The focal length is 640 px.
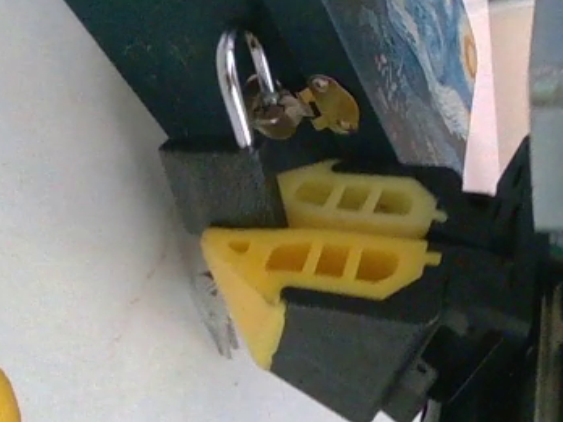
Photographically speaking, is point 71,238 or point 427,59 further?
point 427,59

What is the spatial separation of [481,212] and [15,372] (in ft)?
0.413

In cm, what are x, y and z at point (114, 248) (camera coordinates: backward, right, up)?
(-19.2, -4.9, -1.1)

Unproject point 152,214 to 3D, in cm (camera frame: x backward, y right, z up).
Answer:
(-20.7, -4.1, -0.1)

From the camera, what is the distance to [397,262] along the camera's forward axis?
0.524 ft

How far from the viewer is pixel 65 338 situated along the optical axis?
17.6cm

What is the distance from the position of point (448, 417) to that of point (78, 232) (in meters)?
0.111

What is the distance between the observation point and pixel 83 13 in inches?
7.15

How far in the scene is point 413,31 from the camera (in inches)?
8.39

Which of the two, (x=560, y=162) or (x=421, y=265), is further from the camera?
(x=421, y=265)

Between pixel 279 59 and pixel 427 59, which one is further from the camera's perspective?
pixel 427 59

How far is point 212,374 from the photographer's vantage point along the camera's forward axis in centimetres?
22.9

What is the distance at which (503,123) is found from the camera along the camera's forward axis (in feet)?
2.490

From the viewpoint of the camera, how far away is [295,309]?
0.157m

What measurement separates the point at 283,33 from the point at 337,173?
0.150 feet

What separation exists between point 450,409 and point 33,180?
124 millimetres

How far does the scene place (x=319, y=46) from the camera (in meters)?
0.165

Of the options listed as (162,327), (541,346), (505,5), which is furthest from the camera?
(505,5)

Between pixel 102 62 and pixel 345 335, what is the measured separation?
108mm

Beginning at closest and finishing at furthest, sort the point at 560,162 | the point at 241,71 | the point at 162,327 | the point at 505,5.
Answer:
the point at 560,162 < the point at 241,71 < the point at 162,327 < the point at 505,5

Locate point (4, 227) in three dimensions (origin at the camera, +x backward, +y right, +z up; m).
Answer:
(-0.161, -0.068, -0.004)

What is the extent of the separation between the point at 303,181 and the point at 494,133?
55.8cm

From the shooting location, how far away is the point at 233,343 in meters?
0.239
